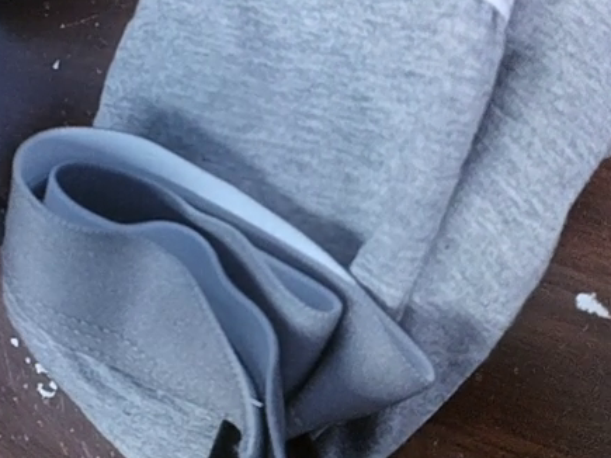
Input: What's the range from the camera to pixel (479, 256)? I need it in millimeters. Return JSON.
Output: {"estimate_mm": 76}
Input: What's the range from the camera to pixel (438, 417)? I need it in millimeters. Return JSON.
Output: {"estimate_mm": 95}
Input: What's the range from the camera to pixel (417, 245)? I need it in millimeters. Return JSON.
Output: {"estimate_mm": 75}
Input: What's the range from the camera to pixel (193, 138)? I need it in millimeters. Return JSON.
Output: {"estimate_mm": 96}
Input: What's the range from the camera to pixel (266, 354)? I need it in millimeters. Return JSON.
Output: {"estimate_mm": 72}
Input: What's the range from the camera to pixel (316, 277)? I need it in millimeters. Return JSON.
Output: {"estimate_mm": 79}
